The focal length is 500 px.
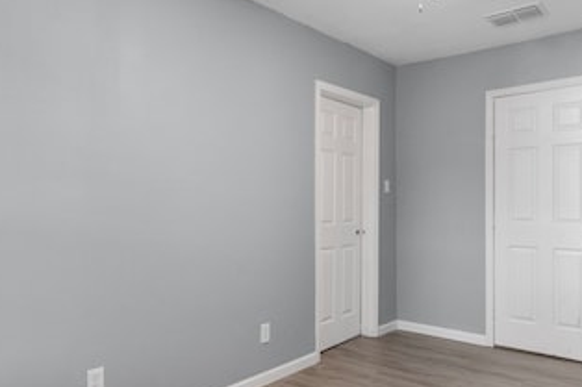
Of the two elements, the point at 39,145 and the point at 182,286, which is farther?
the point at 182,286

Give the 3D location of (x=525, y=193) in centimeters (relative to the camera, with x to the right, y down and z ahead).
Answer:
(194, 0, 410)

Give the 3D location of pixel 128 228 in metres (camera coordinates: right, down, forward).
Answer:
(-0.84, 0.18, 2.61)

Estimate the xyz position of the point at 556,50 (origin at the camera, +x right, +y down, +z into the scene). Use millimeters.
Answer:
(2107, -1128, 3939)

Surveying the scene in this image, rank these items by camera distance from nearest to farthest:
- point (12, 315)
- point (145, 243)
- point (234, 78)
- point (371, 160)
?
point (12, 315) → point (145, 243) → point (234, 78) → point (371, 160)

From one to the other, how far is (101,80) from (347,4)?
5.79ft

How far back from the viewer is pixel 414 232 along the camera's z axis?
4739 millimetres

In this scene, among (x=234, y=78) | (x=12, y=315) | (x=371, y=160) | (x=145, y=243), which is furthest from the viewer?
(x=371, y=160)

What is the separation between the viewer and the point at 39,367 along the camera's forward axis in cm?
224

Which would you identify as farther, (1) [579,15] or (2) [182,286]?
(1) [579,15]

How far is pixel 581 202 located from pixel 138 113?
130 inches

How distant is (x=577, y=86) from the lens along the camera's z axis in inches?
152

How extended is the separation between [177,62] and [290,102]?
1006mm

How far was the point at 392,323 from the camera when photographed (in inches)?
187

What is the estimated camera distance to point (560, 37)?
3.93m

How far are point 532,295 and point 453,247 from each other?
30.0 inches

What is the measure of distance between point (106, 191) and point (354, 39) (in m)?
2.51

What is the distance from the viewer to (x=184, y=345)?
9.40ft

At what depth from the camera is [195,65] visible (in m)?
2.97

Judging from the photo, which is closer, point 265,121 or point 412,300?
point 265,121

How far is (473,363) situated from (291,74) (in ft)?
8.48

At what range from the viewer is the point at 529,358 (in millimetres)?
3928

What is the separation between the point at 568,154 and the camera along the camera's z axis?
12.8 ft
